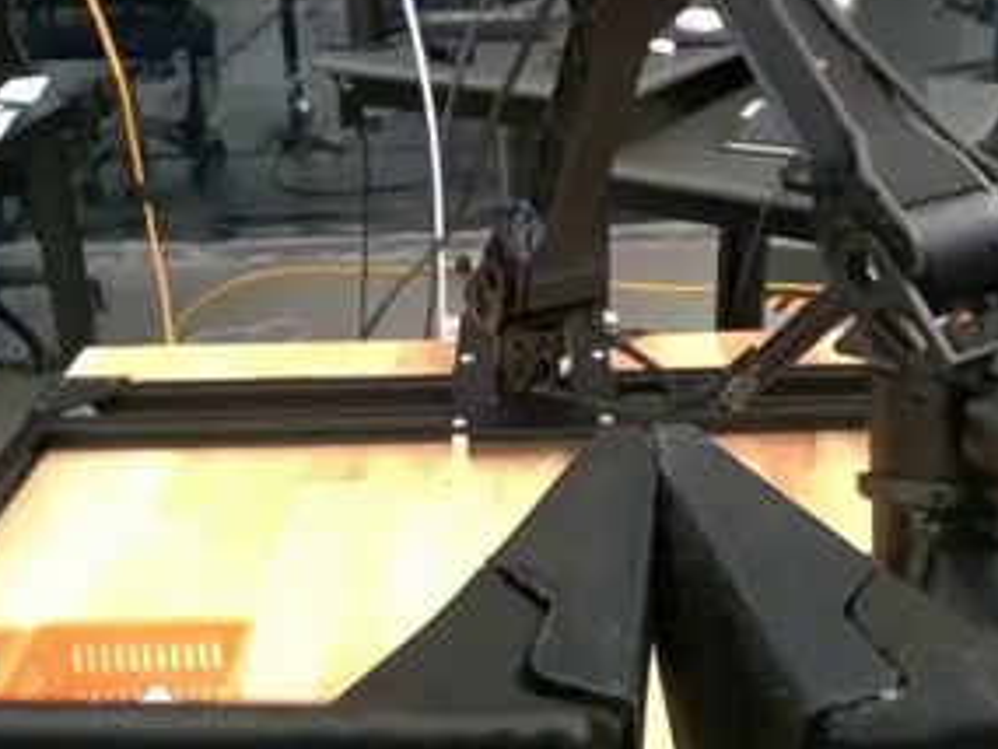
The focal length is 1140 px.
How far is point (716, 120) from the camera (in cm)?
132.2
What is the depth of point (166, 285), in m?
2.916
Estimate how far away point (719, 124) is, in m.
1.310
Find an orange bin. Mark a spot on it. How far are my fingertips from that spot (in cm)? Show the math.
Where the fingertips would meet: pixel (651, 478), depth ≈ 11.0 cm
Orange bin: pixel (82, 663), depth ≈ 56.1 cm
Forward = object depth - fingertip depth = 56.1 - 11.0 = 45.1 cm
Right of the fingertips ≈ -24.0 cm
Down from the fingertips ≈ 17.1 cm
Distance = √(forward² + right² + down²) = √(45.1² + (-24.0)² + 17.1²) = 53.9 cm
